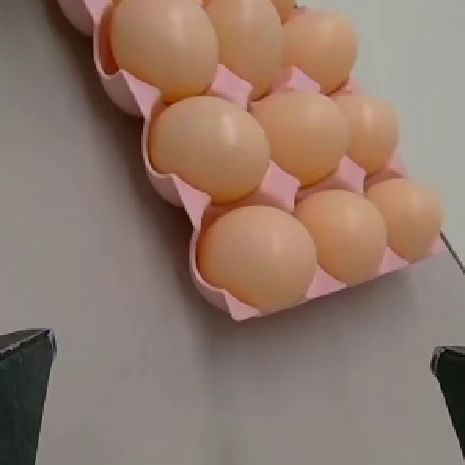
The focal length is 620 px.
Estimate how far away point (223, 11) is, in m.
0.255
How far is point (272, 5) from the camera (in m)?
0.262
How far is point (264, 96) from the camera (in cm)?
26.7
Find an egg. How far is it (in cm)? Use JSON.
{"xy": [162, 36], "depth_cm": 22.3}
